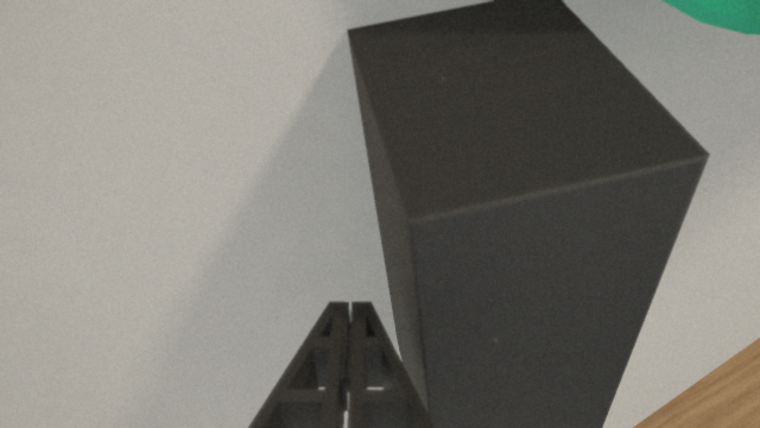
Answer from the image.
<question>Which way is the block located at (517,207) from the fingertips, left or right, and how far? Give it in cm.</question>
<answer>3.1 centimetres right.</answer>
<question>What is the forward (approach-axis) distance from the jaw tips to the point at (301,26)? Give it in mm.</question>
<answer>52 millimetres.</answer>
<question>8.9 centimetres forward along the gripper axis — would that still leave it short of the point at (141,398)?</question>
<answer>No.</answer>
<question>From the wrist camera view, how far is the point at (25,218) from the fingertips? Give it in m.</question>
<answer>0.107 metres.</answer>
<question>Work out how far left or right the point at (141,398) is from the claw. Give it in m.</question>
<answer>0.097 metres left.</answer>
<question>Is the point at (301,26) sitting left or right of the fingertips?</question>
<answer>Left.</answer>
